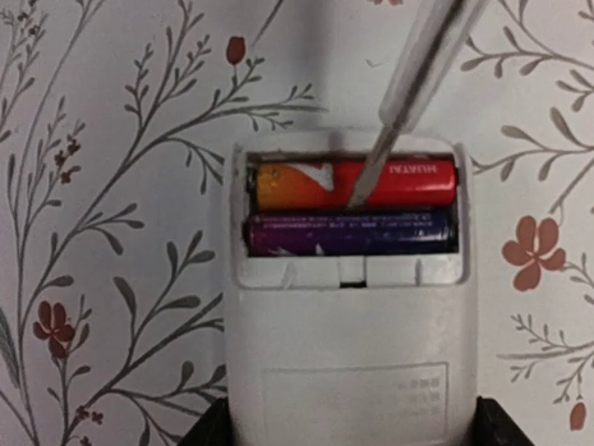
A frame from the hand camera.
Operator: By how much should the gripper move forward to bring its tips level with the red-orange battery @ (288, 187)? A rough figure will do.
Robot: around 0.02 m
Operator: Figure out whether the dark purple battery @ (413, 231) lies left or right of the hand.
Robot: right
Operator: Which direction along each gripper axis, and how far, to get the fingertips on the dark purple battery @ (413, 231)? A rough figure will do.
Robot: 0.01 m to the right, 0.04 m up and 0.02 m forward
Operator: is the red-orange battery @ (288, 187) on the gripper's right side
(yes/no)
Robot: no
